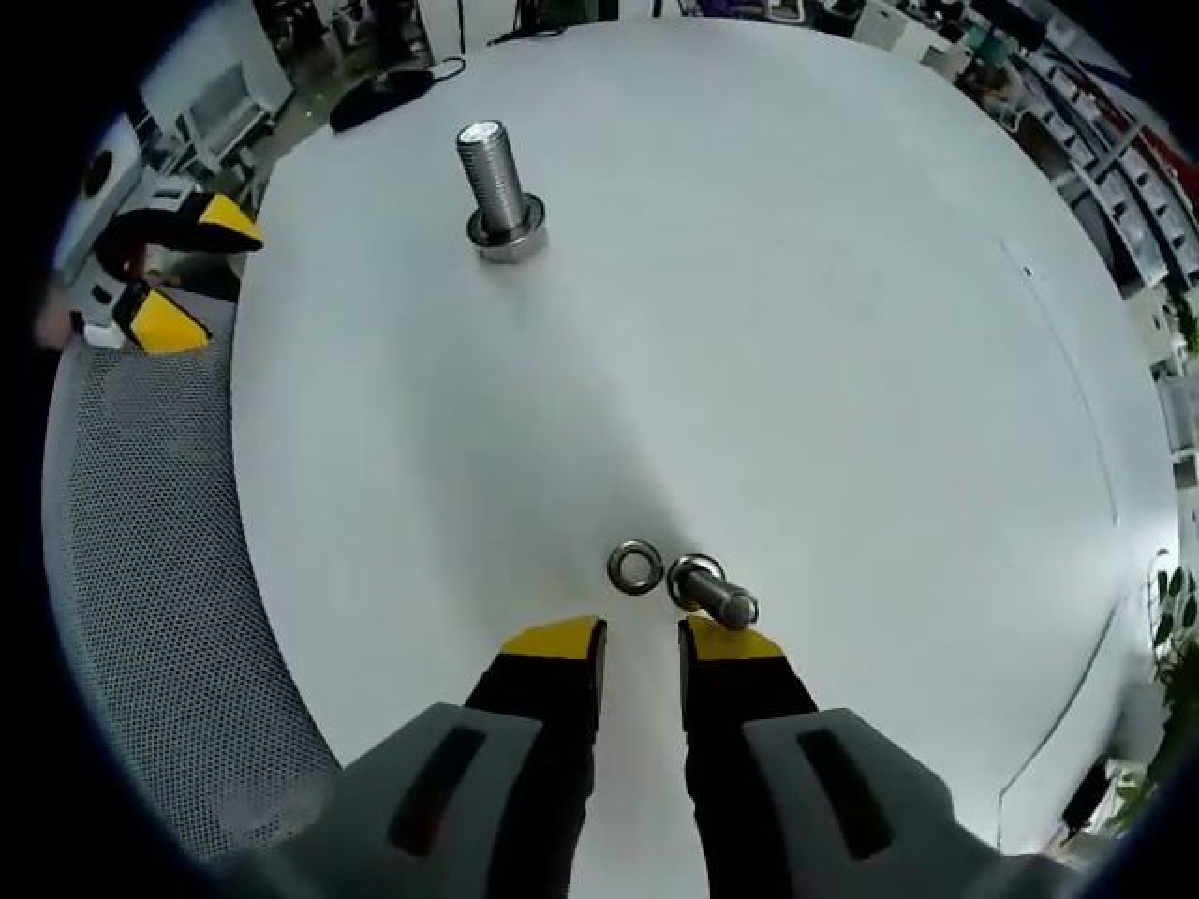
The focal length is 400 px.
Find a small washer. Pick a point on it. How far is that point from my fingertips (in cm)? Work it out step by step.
Where the fingertips would meet: at (655, 609), depth: about 12.8 cm
Small washer: at (634, 547), depth: about 14.0 cm
Forward = object depth - fingertip depth = 14.0 - 12.8 = 1.2 cm
Right of the fingertips: about -0.7 cm
Down from the fingertips: about -1.9 cm
Distance = sqrt(forward^2 + right^2 + down^2) = sqrt(1.2^2 + (-0.7)^2 + (-1.9)^2) = 2.4 cm
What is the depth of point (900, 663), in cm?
12.9
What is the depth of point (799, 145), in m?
0.199
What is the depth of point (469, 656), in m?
0.130
